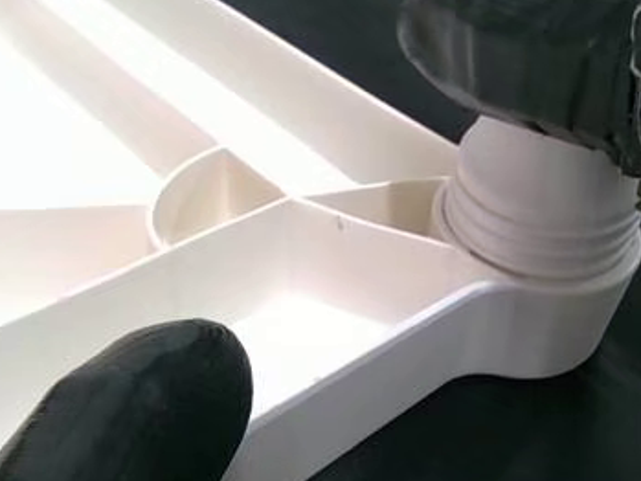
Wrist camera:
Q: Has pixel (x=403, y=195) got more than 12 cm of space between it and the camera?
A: yes
